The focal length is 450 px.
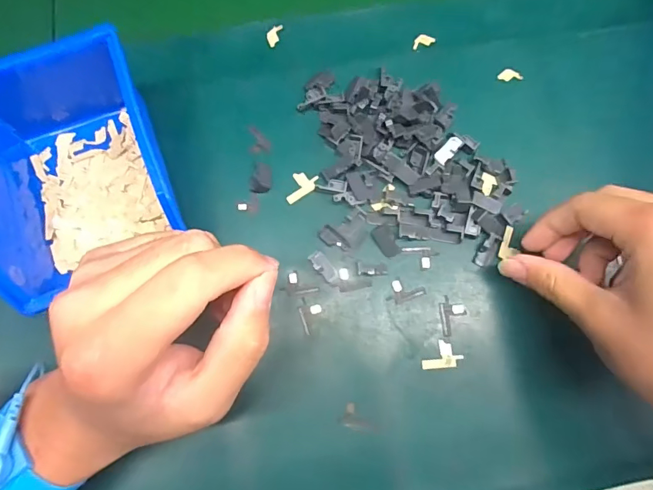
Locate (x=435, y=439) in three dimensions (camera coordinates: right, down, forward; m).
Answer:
(0.068, 0.122, 0.285)

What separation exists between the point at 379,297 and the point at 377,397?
63 millimetres

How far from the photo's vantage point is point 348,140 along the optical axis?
31.4 cm

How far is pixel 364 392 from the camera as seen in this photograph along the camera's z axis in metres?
0.285

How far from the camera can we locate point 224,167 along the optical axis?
12.39 inches

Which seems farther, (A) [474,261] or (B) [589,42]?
(B) [589,42]

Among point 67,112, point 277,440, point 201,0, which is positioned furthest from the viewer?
point 201,0

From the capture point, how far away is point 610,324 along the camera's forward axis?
0.743 ft

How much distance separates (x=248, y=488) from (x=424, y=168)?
0.236 m

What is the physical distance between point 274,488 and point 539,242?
0.223 meters

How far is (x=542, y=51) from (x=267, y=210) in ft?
0.784

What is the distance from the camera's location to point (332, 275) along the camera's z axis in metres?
0.301

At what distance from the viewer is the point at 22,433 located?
211 millimetres

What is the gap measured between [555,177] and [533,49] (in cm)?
10.2

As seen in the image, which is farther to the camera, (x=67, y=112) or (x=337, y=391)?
(x=67, y=112)

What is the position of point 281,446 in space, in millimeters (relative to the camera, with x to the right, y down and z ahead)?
(-28, 125, 279)

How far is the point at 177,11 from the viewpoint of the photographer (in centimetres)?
33.7

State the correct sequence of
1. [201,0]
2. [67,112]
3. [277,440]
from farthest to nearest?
[201,0]
[67,112]
[277,440]

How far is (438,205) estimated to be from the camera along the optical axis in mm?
307

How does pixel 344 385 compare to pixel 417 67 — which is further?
pixel 417 67

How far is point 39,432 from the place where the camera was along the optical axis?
21.1cm

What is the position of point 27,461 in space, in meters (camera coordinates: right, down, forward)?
(-0.140, 0.101, 0.207)
